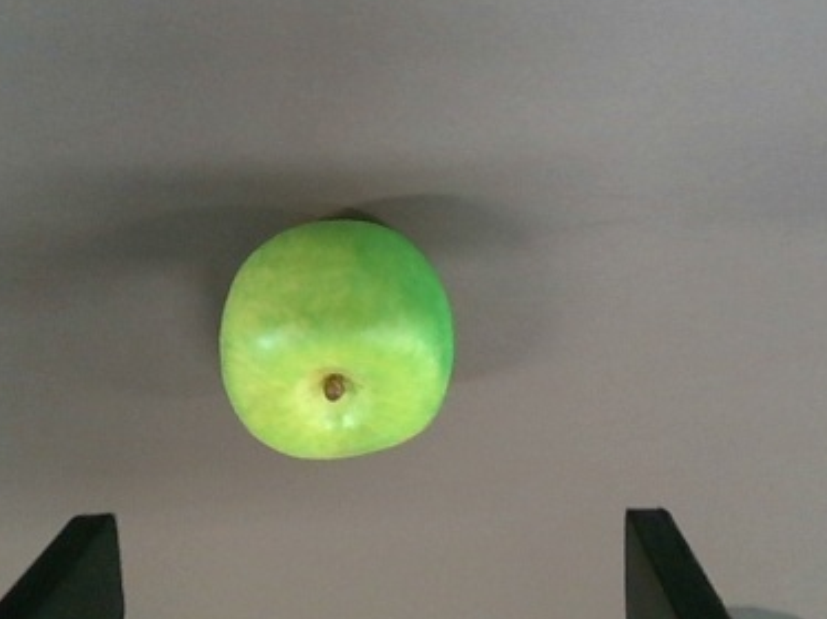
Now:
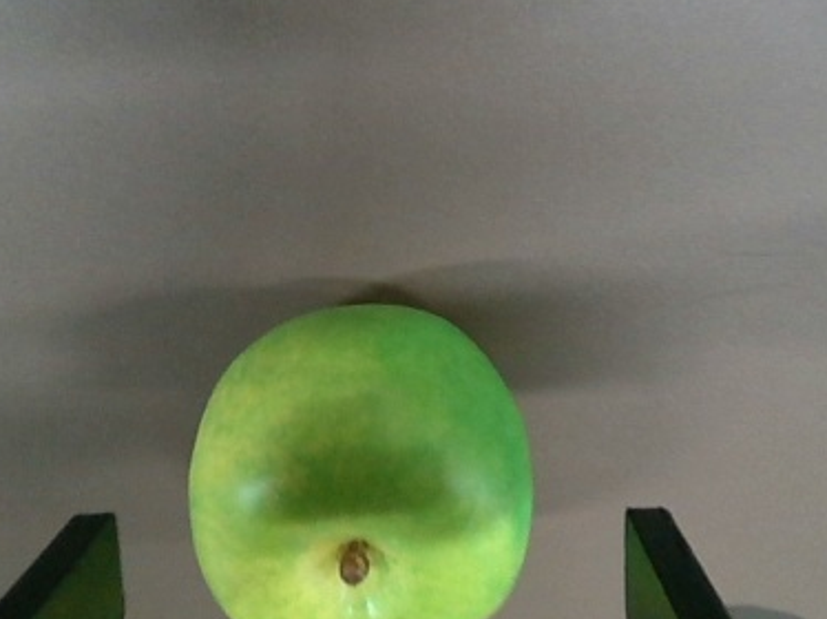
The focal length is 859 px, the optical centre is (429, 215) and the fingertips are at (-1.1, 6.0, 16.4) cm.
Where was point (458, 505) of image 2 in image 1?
[405, 348]
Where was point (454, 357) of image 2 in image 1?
[405, 255]
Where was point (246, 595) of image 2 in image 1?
[261, 406]
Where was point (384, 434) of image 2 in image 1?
[360, 300]
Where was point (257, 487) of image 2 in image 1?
[273, 333]
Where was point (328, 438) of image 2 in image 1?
[322, 302]
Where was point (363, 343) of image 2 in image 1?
[345, 242]
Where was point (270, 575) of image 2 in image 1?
[279, 392]
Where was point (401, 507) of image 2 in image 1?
[368, 348]
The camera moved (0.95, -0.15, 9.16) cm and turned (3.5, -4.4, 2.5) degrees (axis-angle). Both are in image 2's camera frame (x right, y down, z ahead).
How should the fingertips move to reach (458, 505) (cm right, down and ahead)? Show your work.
Match in image 1: (405, 348)
Lens distortion: small
Without the rotation = (405, 348) rotated by (-3.5, 4.4, -2.5) degrees = (478, 402)
Disparity in y = 402 - 505 = -103 px
Pixels from centre = 402 - 215 = 187 px
Depth = (focal length × move down - pixels from centre × move ahead) / disparity = (859 × (-0.15) - 187 × 9.16) / (-103) = (-128.85 - 1712.92) / (-103) = -1841.77 / (-103) = 17.9 cm
Right of the camera = (x - centre x) × depth / focal length = (458 - 429) × 17.9 / 859 = 0.6 cm
Down from the camera = (y - centre y) × depth / focal length = (505 - 215) × 17.9 / 859 = 6.0 cm
From the fingertips = (right, down, depth) - fingertips = (0.6, 6.0, 17.9) - (-1.1, 6.0, 16.4) = (1.7, 0.0, 1.5) cm
Between the fingers? maybe
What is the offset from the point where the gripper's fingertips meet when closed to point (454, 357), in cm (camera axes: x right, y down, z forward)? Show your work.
Match in image 1: (405, 255)
Lens distortion: small
Without the rotation = (405, 255) rotated by (-3.5, 4.4, -2.5) degrees = (474, 307)
Disparity in y = 307 - 357 = -50 px
Pixels from centre = 307 - 215 = 92 px
Depth = (focal length × move down - pixels from centre × move ahead) / disparity = (859 × (-0.15) - 92 × 9.16) / (-50) = (-128.85 - 842.72) / (-50) = -971.57 / (-50) = 19.4 cm
Right of the camera = (x - centre x) × depth / focal length = (454 - 429) × 19.4 / 859 = 0.6 cm
Down from the camera = (y - centre y) × depth / focal length = (357 - 215) × 19.4 / 859 = 3.2 cm
From the fingertips = (right, down, depth) - fingertips = (0.6, 3.2, 19.4) - (-1.1, 6.0, 16.4) = (1.7, -2.8, 3.0) cm
Between the fingers? no
